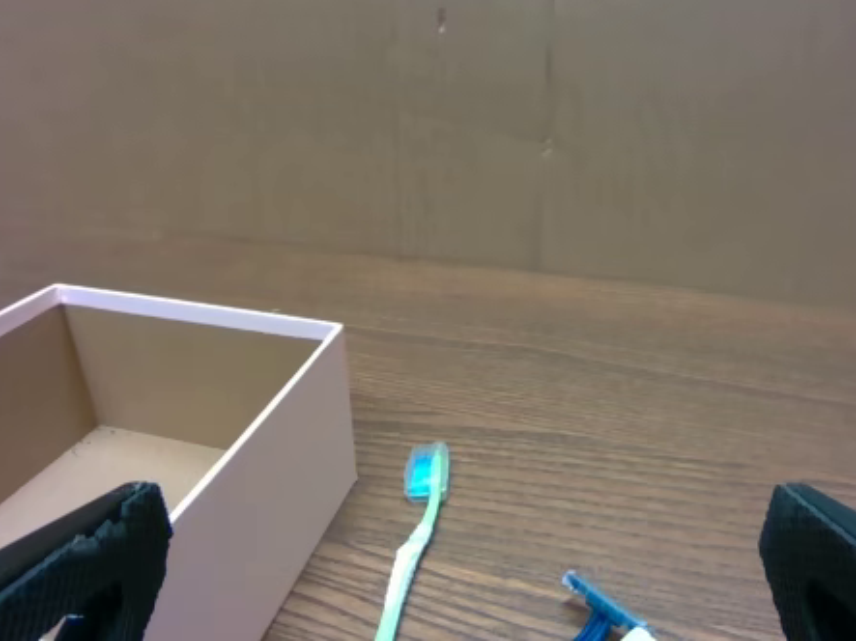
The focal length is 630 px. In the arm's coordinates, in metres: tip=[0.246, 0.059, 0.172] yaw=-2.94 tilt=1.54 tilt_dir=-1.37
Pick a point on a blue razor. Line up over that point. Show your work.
Blue razor: pixel (594, 605)
Where the gripper would land: below the image
Offset right in the image ≈ 0.062 m
Offset up in the image ≈ 0.117 m
Image right, in the arm's axes = (cos(yaw), sin(yaw)) = (cos(-2.94), sin(-2.94)) = (-0.980, -0.200)
Image up, in the arm's axes = (-sin(yaw), cos(yaw)) = (0.200, -0.980)
Move = offset right × image right + offset up × image up = 0.062 × (-0.980, -0.200) + 0.117 × (0.200, -0.980) = (-0.037, -0.127) m
Target = tip + move = (0.246, 0.059) + (-0.037, -0.127) = (0.209, -0.068) m
Length of the move = √((-0.037)² + (-0.127)²) = 0.132 m
Already lined up (within 0.02 m)? 0.132 ≥ 0.02, so no
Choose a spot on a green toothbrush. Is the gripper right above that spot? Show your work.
Green toothbrush: pixel (406, 558)
Where the gripper would land: below the image
Offset right in the image ≈ -0.024 m
Offset up in the image ≈ 0.145 m
Image right, in the arm's axes = (cos(yaw), sin(yaw)) = (cos(-2.94), sin(-2.94)) = (-0.980, -0.200)
Image up, in the arm's axes = (-sin(yaw), cos(yaw)) = (0.200, -0.980)
Move = offset right × image right + offset up × image up = -0.024 × (-0.980, -0.200) + 0.145 × (0.200, -0.980) = (0.053, -0.137) m
Target = tip + move = (0.246, 0.059) + (0.053, -0.137) = (0.299, -0.078) m
Length of the move = √(0.053² + (-0.137)²) = 0.147 m
Lined up (within 0.02 m)? 0.147 ≥ 0.02, so no
